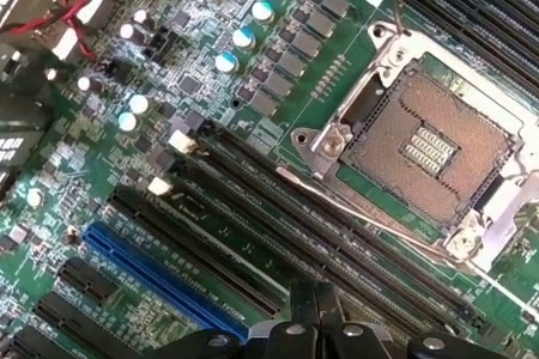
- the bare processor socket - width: 5.8 cm
